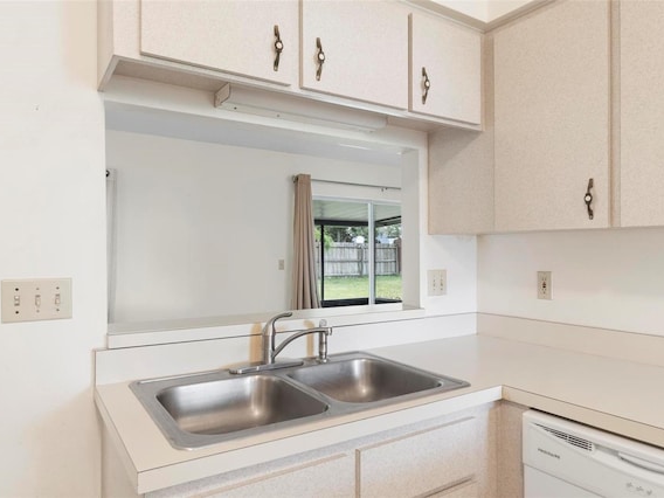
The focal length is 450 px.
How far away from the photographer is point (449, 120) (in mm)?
1697

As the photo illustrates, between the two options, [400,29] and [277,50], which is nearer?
[277,50]

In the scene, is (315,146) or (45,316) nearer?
(45,316)

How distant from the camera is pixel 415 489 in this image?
3.95ft

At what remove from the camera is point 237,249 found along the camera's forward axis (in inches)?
177

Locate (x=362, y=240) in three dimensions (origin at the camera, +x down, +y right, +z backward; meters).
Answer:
(-0.11, 0.39, -5.60)

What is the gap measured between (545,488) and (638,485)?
261 millimetres

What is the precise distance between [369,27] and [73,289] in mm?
1224

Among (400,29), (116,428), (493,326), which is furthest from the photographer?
(493,326)

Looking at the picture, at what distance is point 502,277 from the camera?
2.05 m

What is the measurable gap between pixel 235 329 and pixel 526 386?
0.94 meters

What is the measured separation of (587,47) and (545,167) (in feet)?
1.29

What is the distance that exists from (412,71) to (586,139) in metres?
0.62

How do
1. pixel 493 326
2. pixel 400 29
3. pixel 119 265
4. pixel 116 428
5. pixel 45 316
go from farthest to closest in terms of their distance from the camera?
1. pixel 119 265
2. pixel 493 326
3. pixel 400 29
4. pixel 45 316
5. pixel 116 428

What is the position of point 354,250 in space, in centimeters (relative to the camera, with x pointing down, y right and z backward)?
(2, 28, -554)

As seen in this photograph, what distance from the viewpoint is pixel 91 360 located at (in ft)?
4.31

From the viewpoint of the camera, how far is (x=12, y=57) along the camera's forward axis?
4.01 ft

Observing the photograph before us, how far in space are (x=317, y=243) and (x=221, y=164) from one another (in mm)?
1456

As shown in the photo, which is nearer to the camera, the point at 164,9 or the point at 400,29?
the point at 164,9

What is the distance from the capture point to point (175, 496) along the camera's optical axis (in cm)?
90

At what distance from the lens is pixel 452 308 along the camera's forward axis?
6.85ft

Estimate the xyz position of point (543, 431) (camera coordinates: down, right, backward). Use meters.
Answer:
(0.50, 0.58, -1.22)

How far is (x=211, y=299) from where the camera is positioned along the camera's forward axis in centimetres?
433
